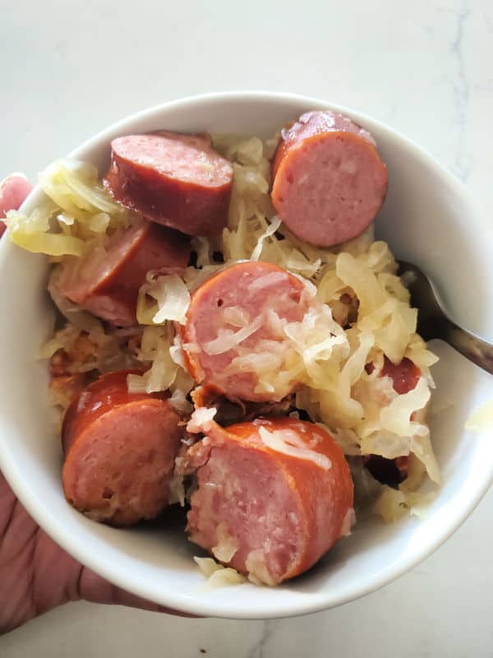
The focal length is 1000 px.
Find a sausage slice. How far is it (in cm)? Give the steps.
Position in the image: (270, 498)
Opposite edges: (211, 552), (333, 440)
Size in the image = √((333 - 211)² + (552 - 440)²) = 166 px
Actual size ≈ 4.7 cm
Distance = focal length × actual size / size in the image = 1000 × 4.7 / 166 = 28.3 cm
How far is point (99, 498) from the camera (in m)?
0.298
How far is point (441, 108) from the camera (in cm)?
39.9
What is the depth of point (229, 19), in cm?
40.8
